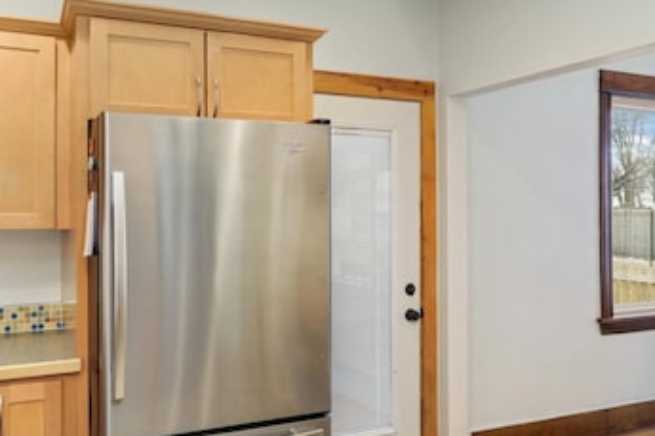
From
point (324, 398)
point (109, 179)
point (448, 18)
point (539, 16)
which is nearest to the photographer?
point (109, 179)

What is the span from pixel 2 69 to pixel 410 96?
203cm

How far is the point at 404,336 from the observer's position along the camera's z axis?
11.5 ft

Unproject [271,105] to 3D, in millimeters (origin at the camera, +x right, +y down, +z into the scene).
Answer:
(-219, -432, 2502)

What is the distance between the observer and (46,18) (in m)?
2.66

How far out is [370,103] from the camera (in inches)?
135

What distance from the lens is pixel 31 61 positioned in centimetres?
239

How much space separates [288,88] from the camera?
2.54 metres

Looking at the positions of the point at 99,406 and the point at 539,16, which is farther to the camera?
the point at 539,16

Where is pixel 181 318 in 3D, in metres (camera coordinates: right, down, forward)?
(-0.48, 0.33, 2.13)

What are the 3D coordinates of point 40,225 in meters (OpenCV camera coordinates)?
(-1.08, 0.03, 2.40)

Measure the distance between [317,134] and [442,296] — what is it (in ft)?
5.14

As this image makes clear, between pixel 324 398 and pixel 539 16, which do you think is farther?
pixel 539 16

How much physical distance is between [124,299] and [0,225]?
668 millimetres

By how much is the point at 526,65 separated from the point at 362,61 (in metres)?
0.82

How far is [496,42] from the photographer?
128 inches

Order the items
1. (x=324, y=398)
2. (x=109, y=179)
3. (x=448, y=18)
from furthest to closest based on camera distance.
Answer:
1. (x=448, y=18)
2. (x=324, y=398)
3. (x=109, y=179)

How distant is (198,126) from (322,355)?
93cm

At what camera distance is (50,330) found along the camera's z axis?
2.71 metres

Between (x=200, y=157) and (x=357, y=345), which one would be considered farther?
(x=357, y=345)

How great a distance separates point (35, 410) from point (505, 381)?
2.61m

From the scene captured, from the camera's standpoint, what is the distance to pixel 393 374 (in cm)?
350

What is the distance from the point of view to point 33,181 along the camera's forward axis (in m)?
2.39
